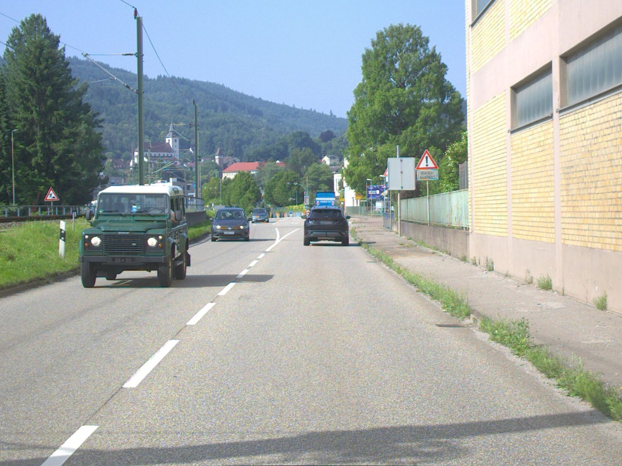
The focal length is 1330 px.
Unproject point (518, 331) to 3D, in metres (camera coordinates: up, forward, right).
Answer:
(-1.09, 14.89, 2.32)

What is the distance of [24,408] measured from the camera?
10169 millimetres

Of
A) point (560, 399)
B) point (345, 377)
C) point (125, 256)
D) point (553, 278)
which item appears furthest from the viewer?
point (125, 256)

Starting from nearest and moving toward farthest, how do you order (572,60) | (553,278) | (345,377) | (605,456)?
(605,456)
(345,377)
(572,60)
(553,278)

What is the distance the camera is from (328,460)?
26.7 ft

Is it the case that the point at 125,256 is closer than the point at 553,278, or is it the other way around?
the point at 553,278

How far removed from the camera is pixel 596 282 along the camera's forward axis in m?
19.3

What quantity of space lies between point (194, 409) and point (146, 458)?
189 cm

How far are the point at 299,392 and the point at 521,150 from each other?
1628cm

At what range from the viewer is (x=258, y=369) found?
41.6 feet

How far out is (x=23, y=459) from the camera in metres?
8.17

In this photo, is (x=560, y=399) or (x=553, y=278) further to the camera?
(x=553, y=278)

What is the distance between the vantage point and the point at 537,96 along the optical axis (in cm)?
2513

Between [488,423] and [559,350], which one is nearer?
[488,423]

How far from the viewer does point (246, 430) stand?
30.2 feet

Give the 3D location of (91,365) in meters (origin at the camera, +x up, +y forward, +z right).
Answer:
(-1.29, 13.02, -2.14)

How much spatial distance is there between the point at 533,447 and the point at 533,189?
55.2 ft

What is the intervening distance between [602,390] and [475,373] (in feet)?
7.88

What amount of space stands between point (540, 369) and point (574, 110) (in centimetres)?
874

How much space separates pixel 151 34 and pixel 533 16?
37.8m

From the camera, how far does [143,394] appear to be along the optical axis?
10895 mm

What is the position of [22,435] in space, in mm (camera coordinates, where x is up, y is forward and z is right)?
(-1353, 8934, -1935)

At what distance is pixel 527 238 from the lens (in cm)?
2576
